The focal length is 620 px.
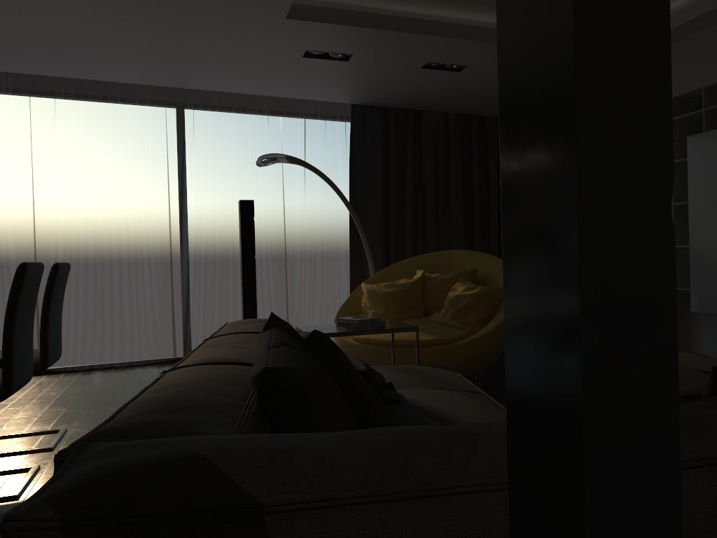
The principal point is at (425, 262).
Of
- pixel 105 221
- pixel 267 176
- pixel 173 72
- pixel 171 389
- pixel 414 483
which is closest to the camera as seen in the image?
pixel 414 483

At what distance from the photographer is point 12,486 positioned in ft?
8.71

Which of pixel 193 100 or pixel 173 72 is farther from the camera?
pixel 193 100

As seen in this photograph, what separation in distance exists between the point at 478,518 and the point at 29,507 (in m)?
0.49

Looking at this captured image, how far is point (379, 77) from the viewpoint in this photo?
17.4 feet

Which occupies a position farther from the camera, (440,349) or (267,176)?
(267,176)

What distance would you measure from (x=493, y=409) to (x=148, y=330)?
4642 mm

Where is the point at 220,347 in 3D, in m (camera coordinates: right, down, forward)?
(-0.65, 0.26, 1.94)

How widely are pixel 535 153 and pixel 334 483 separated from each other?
51 centimetres

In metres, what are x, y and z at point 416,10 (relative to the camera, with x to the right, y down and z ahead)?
(-0.07, -1.78, 4.35)

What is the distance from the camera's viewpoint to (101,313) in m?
5.58

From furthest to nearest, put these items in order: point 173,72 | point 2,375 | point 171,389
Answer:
point 173,72, point 2,375, point 171,389

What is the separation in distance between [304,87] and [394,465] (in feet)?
17.2

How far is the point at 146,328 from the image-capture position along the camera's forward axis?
5789mm

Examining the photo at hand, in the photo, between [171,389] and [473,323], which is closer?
[171,389]

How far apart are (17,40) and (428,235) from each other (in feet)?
13.0

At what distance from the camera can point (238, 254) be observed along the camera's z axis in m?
6.14

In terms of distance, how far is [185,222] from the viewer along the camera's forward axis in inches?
233

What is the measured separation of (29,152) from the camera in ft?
17.6

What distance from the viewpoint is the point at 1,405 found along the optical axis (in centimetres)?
422

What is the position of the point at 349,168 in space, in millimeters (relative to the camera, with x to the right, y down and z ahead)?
(-777, -960, 6266)

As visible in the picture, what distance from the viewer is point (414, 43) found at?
4.49 meters

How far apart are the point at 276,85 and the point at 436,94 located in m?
1.49
